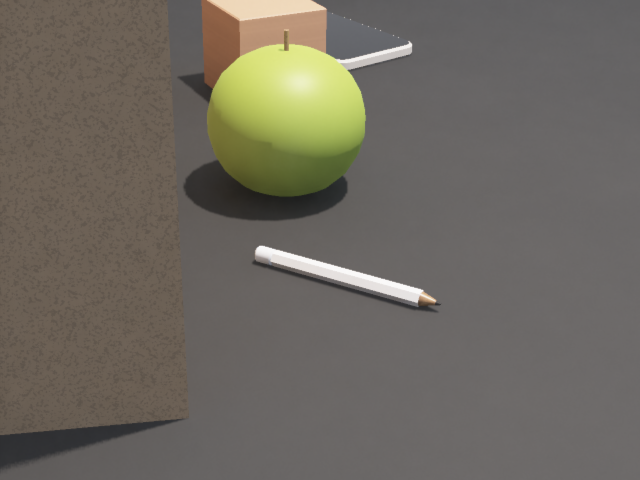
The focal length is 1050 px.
I want to know how far the pencil at <344, 277> is from the camera. (in inches) Round it. Digits only. Answer: 18
Estimate the true distance between the pencil at <344, 277> and the spot at pixel <366, 413>. (in inches) Round it. Digits only. Answer: 3
How far are the spot at pixel <353, 103> and the spot at pixel <162, 30> from each other (inches)? Round it. Digits only. Answer: 8
Compare the depth of the spot at pixel <335, 141> and the spot at pixel <23, 12>. Which is farther? Answer: spot at pixel <335, 141>
Estimate depth: the spot at pixel <162, 30>. (in inches) Round it. Digits only. Answer: 12
Determine the distance from the spot at pixel <23, 12> to the spot at pixel <335, 141>. (in inches) Round it. Digits only. Answer: 9
What is the depth value of the spot at pixel <366, 413> (inches)? Round it. Digits only. Answer: 15
What's the spatial distance between the spot at pixel <21, 157> and the spot at pixel <324, 20> (inches)? Round it. Digits only. Answer: 14
